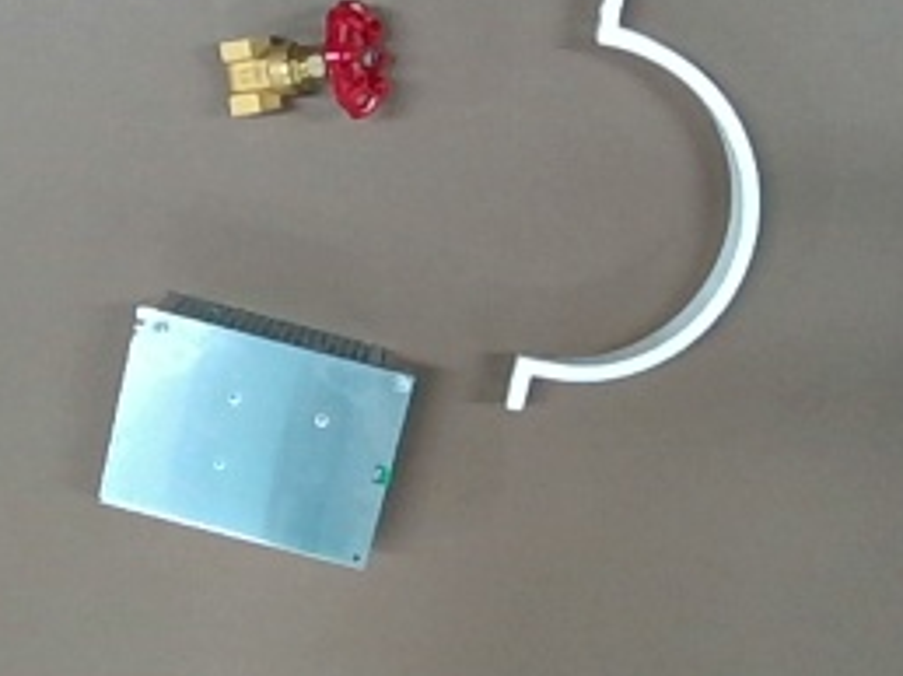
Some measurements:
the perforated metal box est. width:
130 mm
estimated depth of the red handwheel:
586 mm
